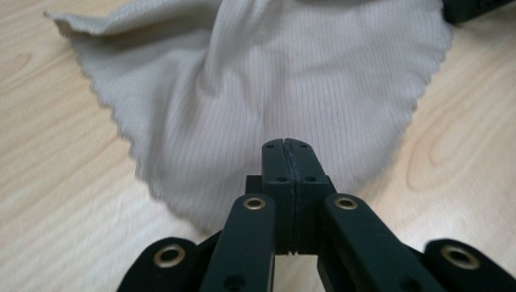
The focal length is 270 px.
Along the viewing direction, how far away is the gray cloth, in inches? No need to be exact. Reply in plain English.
Maybe 6 in.

